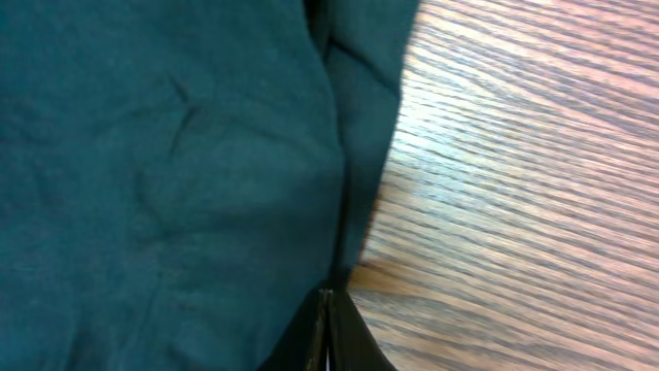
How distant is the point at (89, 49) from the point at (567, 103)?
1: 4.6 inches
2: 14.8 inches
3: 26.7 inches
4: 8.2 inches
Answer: 4
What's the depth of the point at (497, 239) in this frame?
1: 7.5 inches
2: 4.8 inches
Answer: 2
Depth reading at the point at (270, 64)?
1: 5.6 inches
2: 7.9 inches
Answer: 1
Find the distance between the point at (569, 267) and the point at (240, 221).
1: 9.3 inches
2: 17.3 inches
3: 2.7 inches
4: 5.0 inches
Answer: 4
